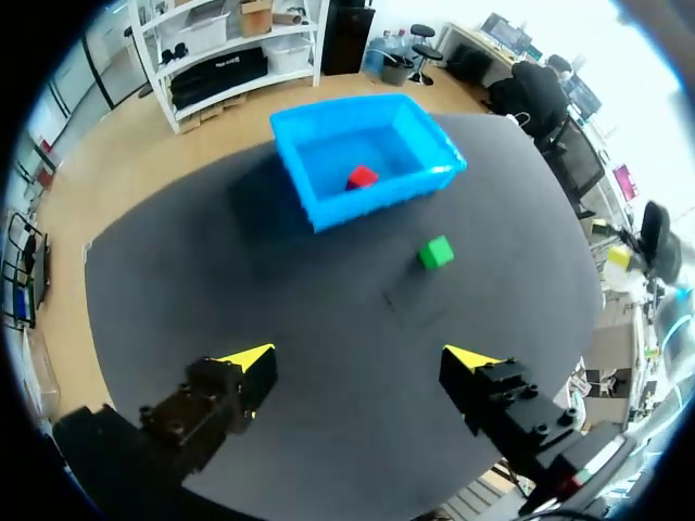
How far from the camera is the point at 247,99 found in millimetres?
1202

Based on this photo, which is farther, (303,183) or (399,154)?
(399,154)

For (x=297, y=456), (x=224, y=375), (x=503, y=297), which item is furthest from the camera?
(x=503, y=297)

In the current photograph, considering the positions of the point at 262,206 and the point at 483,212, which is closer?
the point at 262,206

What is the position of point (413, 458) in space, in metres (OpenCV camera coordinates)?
(0.075, 0.263, 0.222)

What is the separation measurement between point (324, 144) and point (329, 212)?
151 millimetres

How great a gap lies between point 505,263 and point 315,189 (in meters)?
0.321

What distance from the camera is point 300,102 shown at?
1255mm

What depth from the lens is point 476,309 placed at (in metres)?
0.293

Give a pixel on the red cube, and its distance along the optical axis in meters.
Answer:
(364,177), 0.275 meters

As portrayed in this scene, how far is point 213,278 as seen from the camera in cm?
24.3

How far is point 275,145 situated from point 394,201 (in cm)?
20.7

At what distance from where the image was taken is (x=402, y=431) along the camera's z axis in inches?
9.15

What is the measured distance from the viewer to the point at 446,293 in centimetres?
29.0

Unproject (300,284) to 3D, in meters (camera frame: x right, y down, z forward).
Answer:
(-0.067, 0.023, 0.262)

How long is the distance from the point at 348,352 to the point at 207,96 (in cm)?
175.4

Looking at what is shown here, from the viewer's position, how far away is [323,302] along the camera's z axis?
261mm

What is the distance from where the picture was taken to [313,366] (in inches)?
9.44
